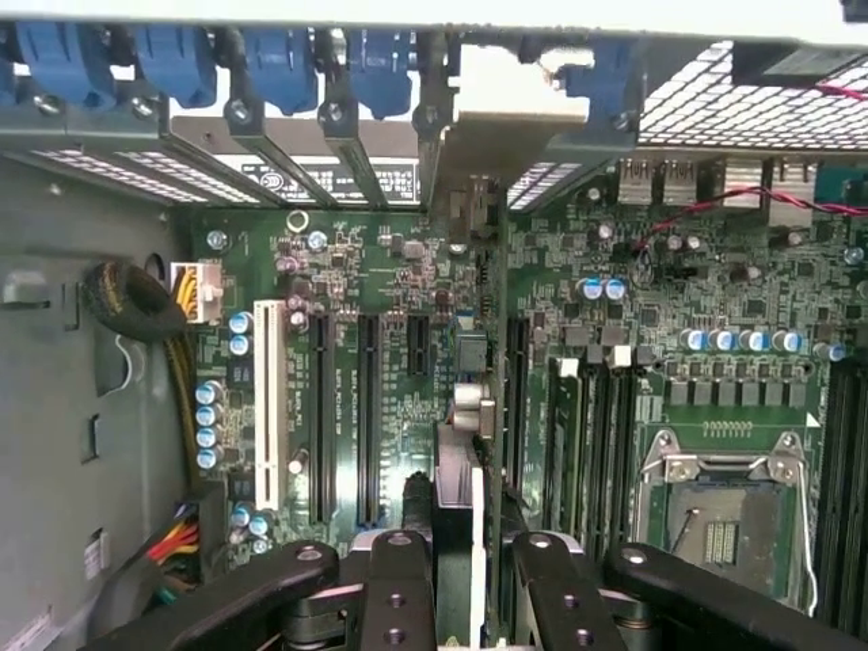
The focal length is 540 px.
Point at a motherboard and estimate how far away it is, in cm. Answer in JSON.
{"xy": [667, 356], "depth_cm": 22.9}
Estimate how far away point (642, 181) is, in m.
0.21
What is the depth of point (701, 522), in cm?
23.4
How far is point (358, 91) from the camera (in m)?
0.10
